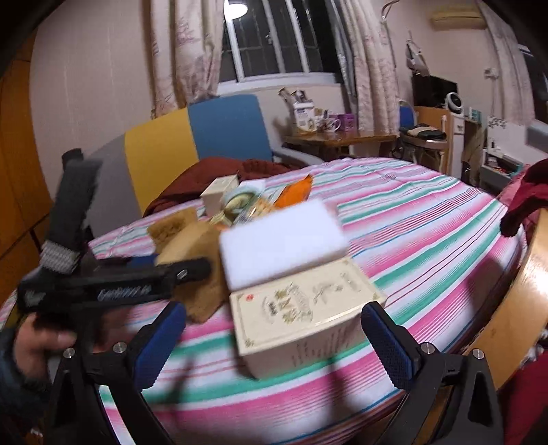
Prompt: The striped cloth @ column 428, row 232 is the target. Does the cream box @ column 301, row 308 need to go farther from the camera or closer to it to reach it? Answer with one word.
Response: farther

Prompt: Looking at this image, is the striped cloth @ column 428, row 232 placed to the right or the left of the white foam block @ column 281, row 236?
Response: right

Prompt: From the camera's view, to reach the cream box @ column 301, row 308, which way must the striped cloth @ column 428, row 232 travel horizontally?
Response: left

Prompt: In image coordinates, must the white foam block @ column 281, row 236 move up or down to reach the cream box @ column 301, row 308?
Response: down

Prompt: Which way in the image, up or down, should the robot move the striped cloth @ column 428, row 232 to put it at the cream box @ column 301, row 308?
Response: down

